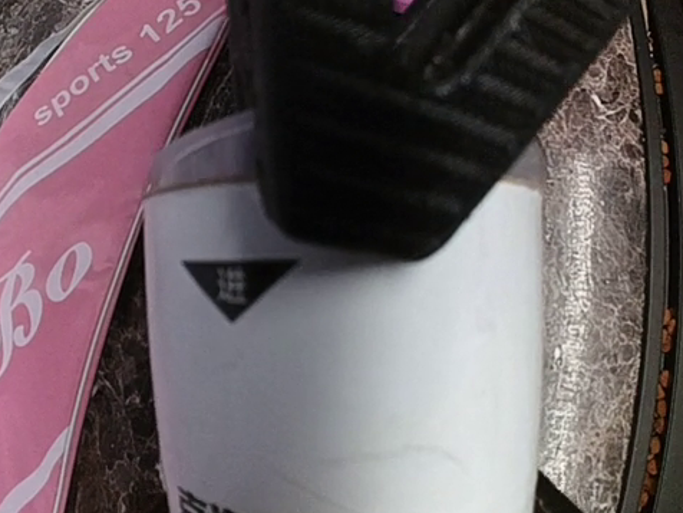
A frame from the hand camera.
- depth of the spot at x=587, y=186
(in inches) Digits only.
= 8.5
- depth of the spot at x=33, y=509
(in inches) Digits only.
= 8.0
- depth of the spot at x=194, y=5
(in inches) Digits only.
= 10.8
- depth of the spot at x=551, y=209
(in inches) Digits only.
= 8.5
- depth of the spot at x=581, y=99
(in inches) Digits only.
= 8.9
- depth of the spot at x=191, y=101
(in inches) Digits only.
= 10.0
